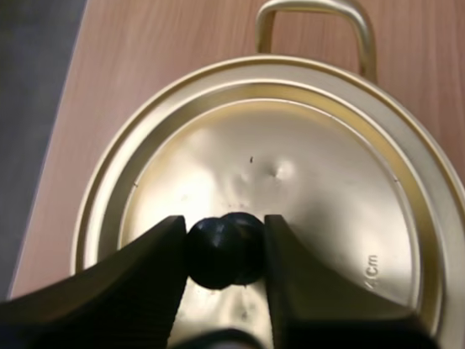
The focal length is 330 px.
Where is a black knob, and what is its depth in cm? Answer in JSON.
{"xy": [225, 245], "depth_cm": 11.0}
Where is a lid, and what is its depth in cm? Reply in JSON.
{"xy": [294, 138], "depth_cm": 13.6}
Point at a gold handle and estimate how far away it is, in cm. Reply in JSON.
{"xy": [330, 2], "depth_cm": 12.1}
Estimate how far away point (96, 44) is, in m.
0.270
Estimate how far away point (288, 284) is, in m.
0.067
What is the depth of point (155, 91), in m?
0.242
